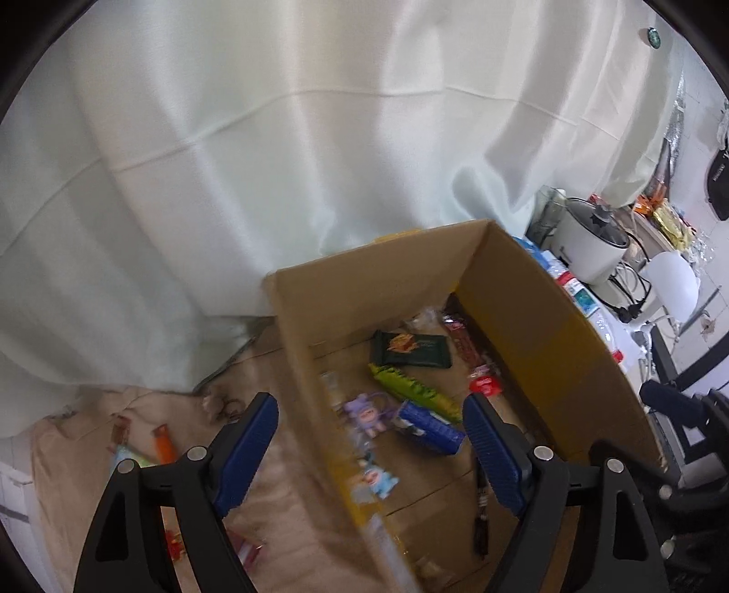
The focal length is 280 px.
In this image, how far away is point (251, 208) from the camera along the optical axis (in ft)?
0.65

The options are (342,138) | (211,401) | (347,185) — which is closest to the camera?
(342,138)

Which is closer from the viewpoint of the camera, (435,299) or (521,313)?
(521,313)

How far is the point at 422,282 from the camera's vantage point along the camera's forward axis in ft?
0.98

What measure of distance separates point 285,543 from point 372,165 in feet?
1.29

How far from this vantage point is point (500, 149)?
0.978 ft

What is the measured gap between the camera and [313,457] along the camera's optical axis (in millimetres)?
276

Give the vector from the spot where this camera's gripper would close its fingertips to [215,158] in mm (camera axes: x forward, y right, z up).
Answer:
(16, -104, 141)

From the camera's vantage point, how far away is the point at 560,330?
223 millimetres

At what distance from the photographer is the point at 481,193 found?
0.34 m

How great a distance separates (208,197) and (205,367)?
0.812 ft

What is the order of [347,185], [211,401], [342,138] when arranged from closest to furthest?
[342,138] < [347,185] < [211,401]

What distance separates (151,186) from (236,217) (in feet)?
0.25

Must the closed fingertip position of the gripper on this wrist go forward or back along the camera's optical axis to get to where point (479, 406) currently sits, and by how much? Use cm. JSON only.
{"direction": "back", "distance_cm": 3.6}

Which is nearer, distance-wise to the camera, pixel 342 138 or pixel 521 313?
pixel 342 138

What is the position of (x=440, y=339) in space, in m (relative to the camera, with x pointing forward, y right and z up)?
(0.355, 0.092, -0.031)

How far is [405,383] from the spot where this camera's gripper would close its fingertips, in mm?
183

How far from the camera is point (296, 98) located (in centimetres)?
15.7

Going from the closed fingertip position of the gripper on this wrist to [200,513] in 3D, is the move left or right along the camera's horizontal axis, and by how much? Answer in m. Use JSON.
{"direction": "left", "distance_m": 0.041}

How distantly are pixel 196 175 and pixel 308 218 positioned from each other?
0.13m

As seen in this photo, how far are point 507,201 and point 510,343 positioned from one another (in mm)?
230

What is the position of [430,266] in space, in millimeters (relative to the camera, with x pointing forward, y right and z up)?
(279, 62, 50)

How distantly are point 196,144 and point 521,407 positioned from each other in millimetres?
417

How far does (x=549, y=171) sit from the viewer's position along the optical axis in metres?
0.34

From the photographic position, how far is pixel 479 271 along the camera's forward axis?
11.48 inches

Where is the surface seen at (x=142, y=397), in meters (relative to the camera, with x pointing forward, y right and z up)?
(0.283, -0.318, -0.114)
